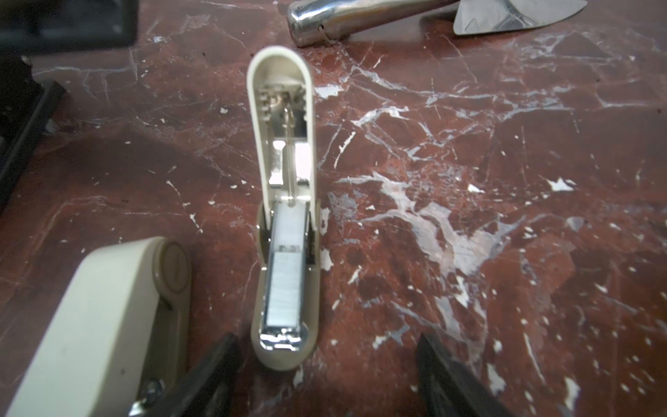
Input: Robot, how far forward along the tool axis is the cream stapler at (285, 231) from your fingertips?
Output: 0.025 meters
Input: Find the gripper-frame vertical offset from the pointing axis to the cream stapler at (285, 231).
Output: Up 0.034 meters
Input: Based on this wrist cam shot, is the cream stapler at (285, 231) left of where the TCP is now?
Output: Yep
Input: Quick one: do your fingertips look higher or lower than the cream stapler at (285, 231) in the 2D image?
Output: Lower
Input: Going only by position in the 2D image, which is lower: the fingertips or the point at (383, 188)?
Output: The fingertips
